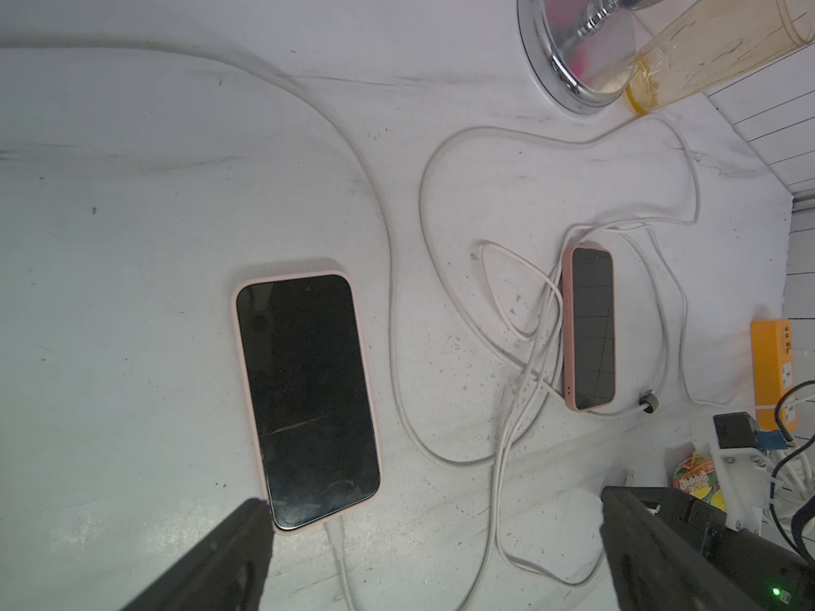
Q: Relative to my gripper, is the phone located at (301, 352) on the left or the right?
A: left
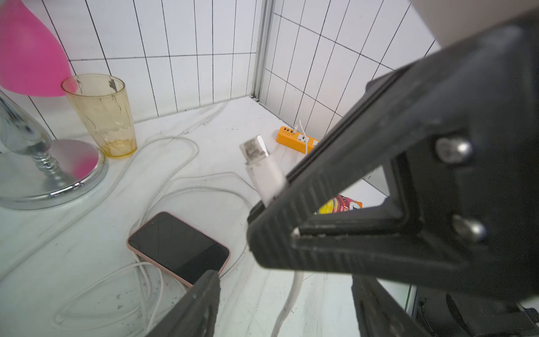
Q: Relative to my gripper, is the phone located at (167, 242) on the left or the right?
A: left
